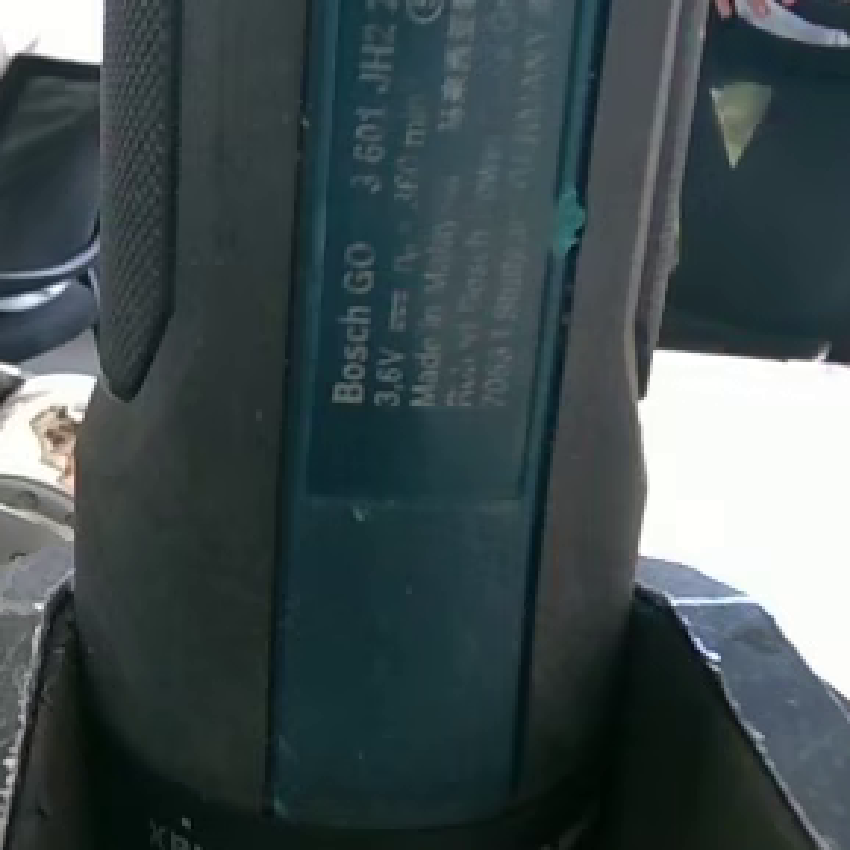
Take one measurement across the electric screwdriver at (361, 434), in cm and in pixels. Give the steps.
Real size: about 3.3 cm
Edges: (90, 423), (640, 447)
Size in pixels = sqrt((640 - 90)^2 + (447 - 423)^2) = 551 px
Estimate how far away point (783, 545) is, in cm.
46.5
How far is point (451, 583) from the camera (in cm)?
6.6
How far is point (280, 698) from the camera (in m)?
0.068
